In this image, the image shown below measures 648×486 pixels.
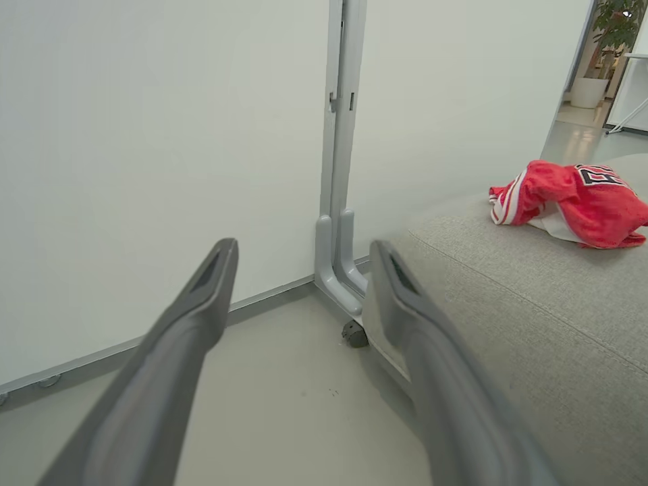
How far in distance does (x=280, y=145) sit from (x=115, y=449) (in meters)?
0.603

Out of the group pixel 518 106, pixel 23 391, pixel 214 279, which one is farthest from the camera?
pixel 518 106

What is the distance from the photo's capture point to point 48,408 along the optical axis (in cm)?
54.0

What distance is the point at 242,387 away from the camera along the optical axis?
0.621 m

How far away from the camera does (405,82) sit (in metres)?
0.724

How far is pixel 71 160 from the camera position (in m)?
0.420

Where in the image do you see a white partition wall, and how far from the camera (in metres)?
(64, 169), 0.419 metres

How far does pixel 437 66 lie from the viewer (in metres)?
0.761

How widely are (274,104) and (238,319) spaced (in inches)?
19.00

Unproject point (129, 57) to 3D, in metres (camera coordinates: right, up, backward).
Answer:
(-0.261, 0.250, -0.409)

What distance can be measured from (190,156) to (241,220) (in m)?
0.158

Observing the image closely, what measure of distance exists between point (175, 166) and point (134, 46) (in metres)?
0.174

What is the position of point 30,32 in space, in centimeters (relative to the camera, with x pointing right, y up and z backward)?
(-34.4, 24.8, -33.7)

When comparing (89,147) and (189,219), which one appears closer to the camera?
(89,147)

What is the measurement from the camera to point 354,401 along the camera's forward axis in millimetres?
616

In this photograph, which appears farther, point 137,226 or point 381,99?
point 381,99

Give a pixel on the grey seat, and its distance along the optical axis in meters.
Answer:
[570, 323], 0.360 meters

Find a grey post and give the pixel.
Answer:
(333, 134)

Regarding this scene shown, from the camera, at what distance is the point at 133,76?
0.422 meters

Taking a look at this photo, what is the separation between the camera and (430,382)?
0.071m
